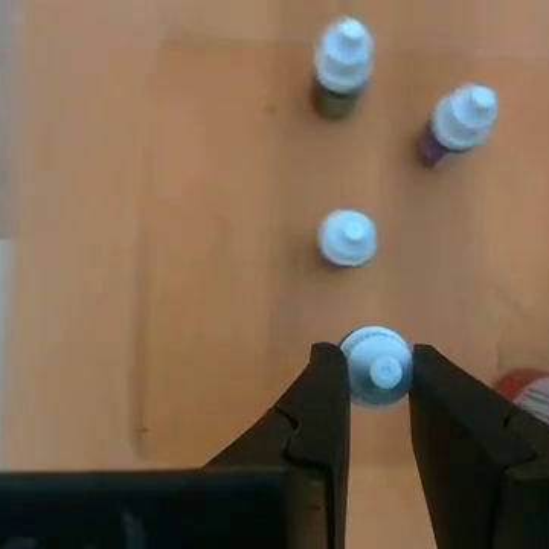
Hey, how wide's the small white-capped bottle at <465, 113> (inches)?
around 0.7 in
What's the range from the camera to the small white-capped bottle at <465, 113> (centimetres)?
around 15.6 cm
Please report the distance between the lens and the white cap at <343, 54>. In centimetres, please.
around 15.1 cm
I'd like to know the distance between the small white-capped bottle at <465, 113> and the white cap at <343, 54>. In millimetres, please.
around 42 mm
